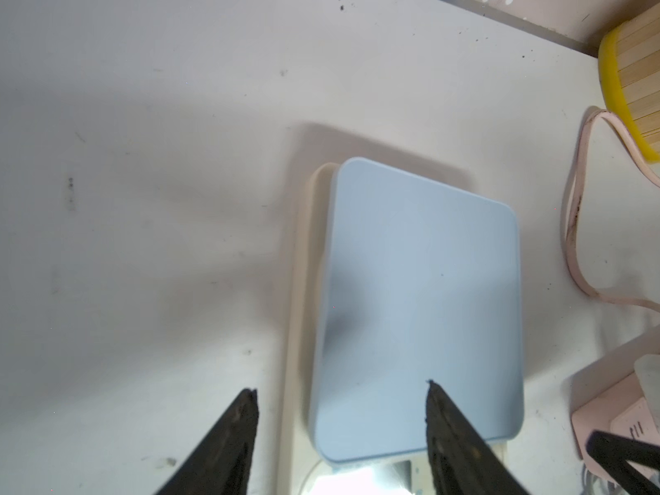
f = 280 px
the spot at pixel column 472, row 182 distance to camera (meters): 0.207
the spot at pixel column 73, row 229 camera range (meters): 0.115
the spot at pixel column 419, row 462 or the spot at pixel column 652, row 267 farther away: spot at pixel column 652, row 267
